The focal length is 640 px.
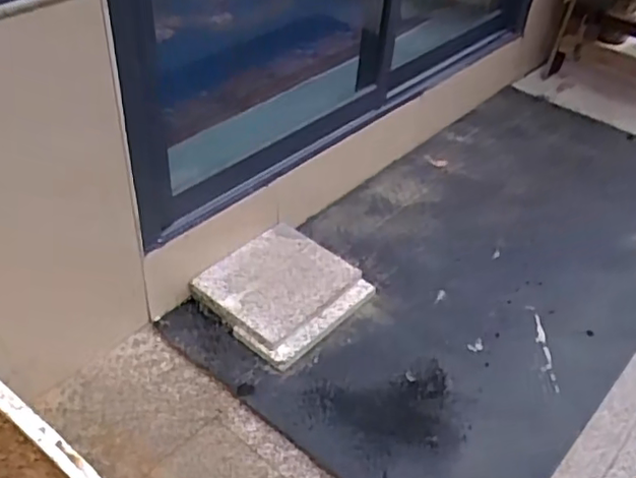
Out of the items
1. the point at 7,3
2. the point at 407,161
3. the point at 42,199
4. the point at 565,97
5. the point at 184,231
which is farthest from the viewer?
the point at 565,97

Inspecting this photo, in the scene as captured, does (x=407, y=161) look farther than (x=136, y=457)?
Yes

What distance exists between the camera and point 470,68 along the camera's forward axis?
223.3cm

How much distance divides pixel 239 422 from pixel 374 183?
90.1cm

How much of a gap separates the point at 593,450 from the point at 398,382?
1.270ft

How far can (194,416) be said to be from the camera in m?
1.20

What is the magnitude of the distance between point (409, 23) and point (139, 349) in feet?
5.79

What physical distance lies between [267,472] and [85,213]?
0.57 m

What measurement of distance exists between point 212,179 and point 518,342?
30.32 inches

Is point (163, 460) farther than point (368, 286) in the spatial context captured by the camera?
No

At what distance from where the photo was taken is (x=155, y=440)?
1154 millimetres

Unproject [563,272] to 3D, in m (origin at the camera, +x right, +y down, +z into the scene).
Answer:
(0.613, 0.086, 1.634)

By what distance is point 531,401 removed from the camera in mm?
1315

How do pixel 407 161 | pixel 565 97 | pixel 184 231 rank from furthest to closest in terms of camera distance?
1. pixel 565 97
2. pixel 407 161
3. pixel 184 231

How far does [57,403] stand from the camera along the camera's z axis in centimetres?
118.8

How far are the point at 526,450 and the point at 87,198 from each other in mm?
942

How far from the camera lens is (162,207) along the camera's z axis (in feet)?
4.16

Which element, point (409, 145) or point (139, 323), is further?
point (409, 145)

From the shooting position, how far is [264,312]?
135.0 cm

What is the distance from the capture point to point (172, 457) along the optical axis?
44.40 inches

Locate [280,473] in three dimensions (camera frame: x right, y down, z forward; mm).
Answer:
(-68, 426, 1124)

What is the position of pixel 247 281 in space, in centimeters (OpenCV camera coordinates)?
(-16.0, 9.6, 141.8)

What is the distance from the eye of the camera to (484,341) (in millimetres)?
1415
